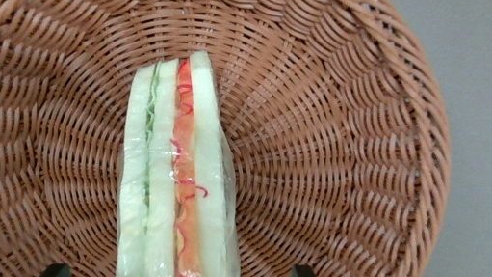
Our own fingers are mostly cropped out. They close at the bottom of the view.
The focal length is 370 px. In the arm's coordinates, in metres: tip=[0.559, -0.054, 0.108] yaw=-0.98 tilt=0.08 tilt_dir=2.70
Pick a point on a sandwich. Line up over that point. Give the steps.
Sandwich: pixel (174, 223)
Going straight down, the gripper lands at: (183, 270)
Offset right in the picture: about -0.004 m
Offset up in the picture: about 0.019 m
Picture right, in the arm's axes = (cos(yaw), sin(yaw)) = (cos(-0.98), sin(-0.98)) = (0.557, -0.830)
Picture up, in the arm's axes = (-sin(yaw), cos(yaw)) = (0.830, 0.557)
Move = offset right * picture right + offset up * picture up = -0.004 * (0.557, -0.830) + 0.019 * (0.830, 0.557) = (0.014, 0.014) m
Target = tip + move = (0.559, -0.054) + (0.014, 0.014) = (0.573, -0.040) m
Length of the move = sqrt(0.014^2 + 0.014^2) = 0.01980 m
Already lined up (within 0.02 m)? 0.01980 < 0.02, so yes
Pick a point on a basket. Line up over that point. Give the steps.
Basket: pixel (334, 137)
Going straight down, the gripper lands at: (183, 270)
Offset right in the picture: about 0.087 m
Offset up in the picture: about 0.043 m
Picture right, in the arm's axes = (cos(yaw), sin(yaw)) = (cos(-0.98), sin(-0.98)) = (0.557, -0.830)
Picture up, in the arm's axes = (-sin(yaw), cos(yaw)) = (0.830, 0.557)
Move = offset right * picture right + offset up * picture up = 0.087 * (0.557, -0.830) + 0.043 * (0.830, 0.557) = (0.084, -0.048) m
Target = tip + move = (0.559, -0.054) + (0.084, -0.048) = (0.643, -0.102) m
Length of the move = sqrt(0.084^2 + (-0.048)^2) = 0.097 m
Already lined up (within 0.02 m)? 0.097 >= 0.02, so no
